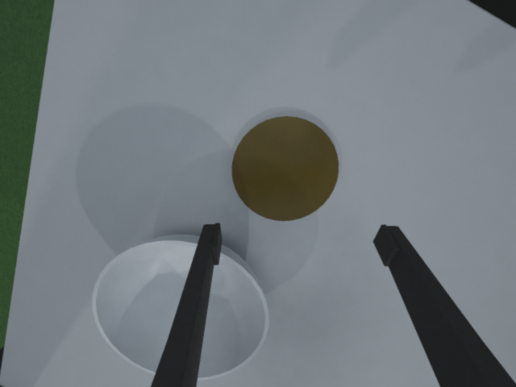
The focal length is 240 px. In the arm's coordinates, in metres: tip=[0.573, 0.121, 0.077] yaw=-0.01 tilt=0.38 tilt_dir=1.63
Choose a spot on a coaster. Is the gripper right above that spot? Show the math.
Coaster: at (285, 168)
Where the gripper would land: (285, 187)
Gap right in the picture ~ -0.001 m
Gap up in the picture ~ 0.017 m
Picture right, in the arm's axes = (cos(yaw), sin(yaw)) = (cos(-0.01), sin(-0.01)) = (1.000, -0.010)
Picture up, in the arm's axes = (-sin(yaw), cos(yaw)) = (0.010, 1.000)
Move = gap right * picture right + gap up * picture up = -0.001 * (1.000, -0.010) + 0.017 * (0.010, 1.000) = (-0.001, 0.017) m
Goal = tip + move = (0.573, 0.121) + (-0.001, 0.017) = (0.572, 0.138) m
Distance to move = sqrt((-0.001)**2 + 0.017**2) = 0.017 m
Lined up (within 0.02 m)? 0.017 < 0.02, so yes
